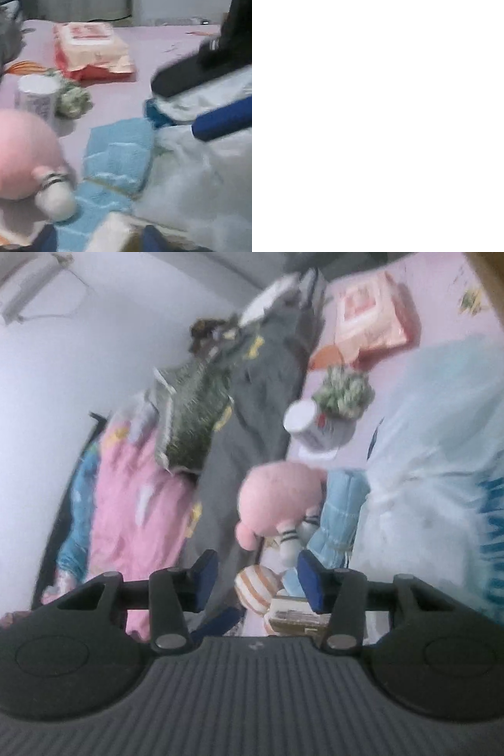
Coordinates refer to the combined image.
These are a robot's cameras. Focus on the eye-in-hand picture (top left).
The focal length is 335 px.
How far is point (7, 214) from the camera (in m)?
0.282
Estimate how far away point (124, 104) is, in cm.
45.3
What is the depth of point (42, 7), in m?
2.316
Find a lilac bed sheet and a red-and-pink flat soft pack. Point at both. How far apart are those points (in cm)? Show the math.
Lilac bed sheet: at (167, 47), depth: about 62.7 cm
Red-and-pink flat soft pack: at (94, 51), depth: about 48.4 cm
Offset across the image: about 15.5 cm
Depth offset = 62.7 - 48.4 = 14.3 cm
Total distance = sqrt(offset across the image^2 + depth offset^2) = sqrt(15.5^2 + 14.3^2) = 21.1 cm
